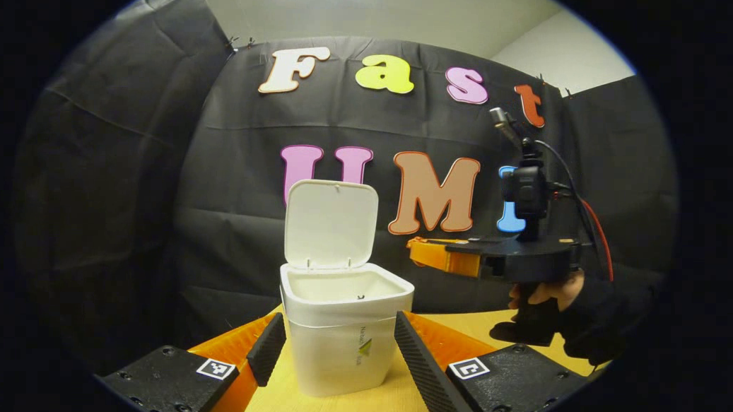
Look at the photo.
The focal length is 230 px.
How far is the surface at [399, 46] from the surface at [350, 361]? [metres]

1.195 metres

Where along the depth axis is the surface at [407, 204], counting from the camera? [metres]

0.722 metres

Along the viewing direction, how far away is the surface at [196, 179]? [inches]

26.0 inches

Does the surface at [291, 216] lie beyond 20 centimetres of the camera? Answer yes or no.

yes

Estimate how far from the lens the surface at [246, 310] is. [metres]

0.684 metres

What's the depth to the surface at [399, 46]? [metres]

0.747 metres

